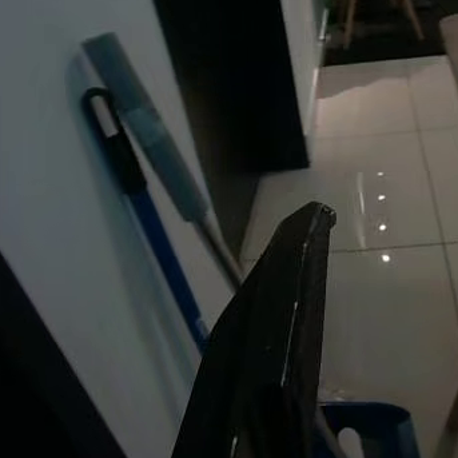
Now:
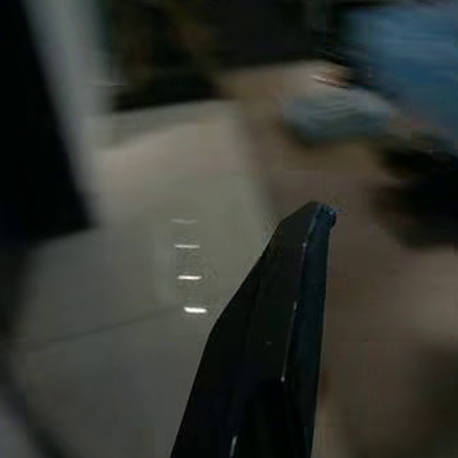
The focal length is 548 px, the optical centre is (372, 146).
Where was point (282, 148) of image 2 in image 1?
out of view
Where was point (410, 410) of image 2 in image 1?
out of view
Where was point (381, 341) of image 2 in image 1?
out of view
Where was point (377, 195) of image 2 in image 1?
out of view
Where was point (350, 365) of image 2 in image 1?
out of view
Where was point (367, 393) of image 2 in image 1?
out of view
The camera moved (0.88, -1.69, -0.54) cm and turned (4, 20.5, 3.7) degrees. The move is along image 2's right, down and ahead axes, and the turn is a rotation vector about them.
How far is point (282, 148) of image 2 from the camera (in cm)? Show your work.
In image 1: out of view, so can't triangulate
Depth: about 44.9 cm
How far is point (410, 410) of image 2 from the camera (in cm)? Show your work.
In image 1: out of view, so can't triangulate
Depth: about 22.8 cm
